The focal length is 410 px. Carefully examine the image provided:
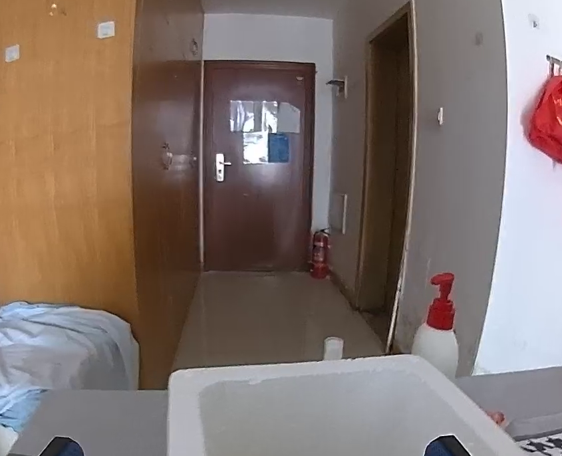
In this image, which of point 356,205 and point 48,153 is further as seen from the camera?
point 356,205

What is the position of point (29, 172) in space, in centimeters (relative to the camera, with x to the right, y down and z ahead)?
(-85.3, -23.7, 122.5)

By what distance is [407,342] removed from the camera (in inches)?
80.43

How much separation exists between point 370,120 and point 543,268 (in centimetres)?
165.5

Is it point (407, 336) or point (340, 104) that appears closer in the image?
point (407, 336)

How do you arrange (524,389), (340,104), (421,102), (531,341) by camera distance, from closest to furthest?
1. (524,389)
2. (531,341)
3. (421,102)
4. (340,104)

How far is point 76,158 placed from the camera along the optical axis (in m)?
1.243

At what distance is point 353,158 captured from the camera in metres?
3.132

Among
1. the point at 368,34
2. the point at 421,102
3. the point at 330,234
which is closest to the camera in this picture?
the point at 421,102

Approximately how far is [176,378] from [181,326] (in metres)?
2.317

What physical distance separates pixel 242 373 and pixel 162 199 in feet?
5.605

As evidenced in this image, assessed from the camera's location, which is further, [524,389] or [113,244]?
[113,244]

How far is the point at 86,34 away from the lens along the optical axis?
1.177 metres

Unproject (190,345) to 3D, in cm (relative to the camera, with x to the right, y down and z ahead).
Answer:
(-53.2, 68.5, 229.1)

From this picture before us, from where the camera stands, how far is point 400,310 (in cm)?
218.0

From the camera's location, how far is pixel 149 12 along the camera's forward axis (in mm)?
1380

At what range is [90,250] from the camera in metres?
1.296

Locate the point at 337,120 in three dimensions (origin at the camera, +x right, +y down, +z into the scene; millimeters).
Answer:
(512, -989, 3626)

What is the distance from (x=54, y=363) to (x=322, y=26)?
374.0 cm

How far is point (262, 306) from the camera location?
2972 mm

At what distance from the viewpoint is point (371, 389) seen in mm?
255

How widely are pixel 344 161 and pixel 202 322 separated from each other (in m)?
1.752

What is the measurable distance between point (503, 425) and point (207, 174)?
3564mm
